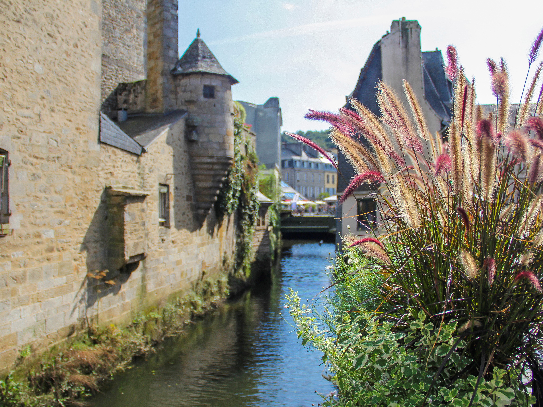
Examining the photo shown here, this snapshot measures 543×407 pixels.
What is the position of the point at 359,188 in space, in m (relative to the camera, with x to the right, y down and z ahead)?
(2.72, -0.45, 13.30)

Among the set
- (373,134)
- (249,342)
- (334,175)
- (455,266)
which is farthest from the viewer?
(334,175)

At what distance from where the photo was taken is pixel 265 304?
12.9 m

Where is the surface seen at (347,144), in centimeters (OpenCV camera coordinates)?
(45, -35, 252)

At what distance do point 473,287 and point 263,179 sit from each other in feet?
76.1

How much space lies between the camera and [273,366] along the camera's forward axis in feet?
26.1

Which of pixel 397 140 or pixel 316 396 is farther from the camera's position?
pixel 316 396

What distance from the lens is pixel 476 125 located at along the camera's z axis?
6.41 ft

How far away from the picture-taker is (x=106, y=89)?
41.9 feet

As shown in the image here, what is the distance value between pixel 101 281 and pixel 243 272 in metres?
7.83

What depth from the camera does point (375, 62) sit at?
44.0ft

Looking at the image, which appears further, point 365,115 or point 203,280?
point 203,280

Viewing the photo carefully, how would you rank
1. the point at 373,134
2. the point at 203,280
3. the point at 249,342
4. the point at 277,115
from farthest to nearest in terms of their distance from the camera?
the point at 277,115
the point at 203,280
the point at 249,342
the point at 373,134

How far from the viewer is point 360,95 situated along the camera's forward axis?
1364 cm

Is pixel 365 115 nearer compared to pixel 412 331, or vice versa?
pixel 412 331

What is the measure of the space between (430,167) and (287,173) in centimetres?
5342

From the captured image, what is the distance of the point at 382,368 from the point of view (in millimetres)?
1996

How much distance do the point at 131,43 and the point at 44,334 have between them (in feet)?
35.1

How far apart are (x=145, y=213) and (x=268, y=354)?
12.3ft

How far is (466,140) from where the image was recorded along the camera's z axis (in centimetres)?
217

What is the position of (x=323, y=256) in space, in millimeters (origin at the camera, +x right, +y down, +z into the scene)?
(3035, 3069, 24938)

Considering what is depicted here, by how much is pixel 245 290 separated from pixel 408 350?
42.2 feet

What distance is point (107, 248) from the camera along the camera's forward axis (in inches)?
313
